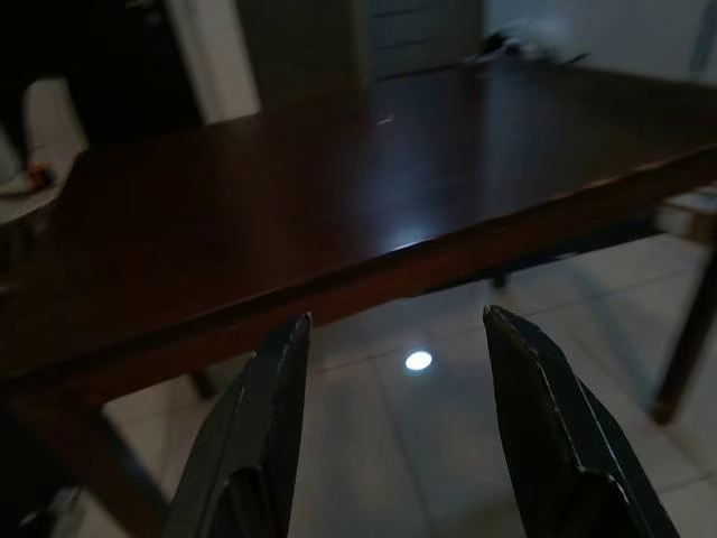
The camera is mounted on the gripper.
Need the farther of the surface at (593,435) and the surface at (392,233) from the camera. The surface at (392,233)
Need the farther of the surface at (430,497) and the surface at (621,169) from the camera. The surface at (430,497)
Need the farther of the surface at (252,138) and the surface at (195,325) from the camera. The surface at (252,138)
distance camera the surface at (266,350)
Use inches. 3.6 inches
